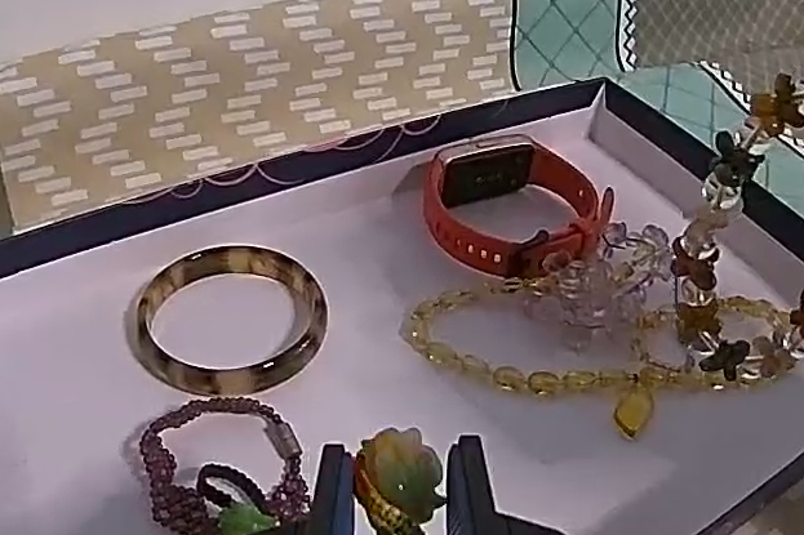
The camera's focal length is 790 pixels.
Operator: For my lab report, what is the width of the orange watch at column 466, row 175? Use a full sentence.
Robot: The orange watch at column 466, row 175 has a width of 7.2 cm.
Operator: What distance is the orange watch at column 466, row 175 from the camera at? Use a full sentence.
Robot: In this image, the depth of the orange watch at column 466, row 175 is roughly 30.4 cm.
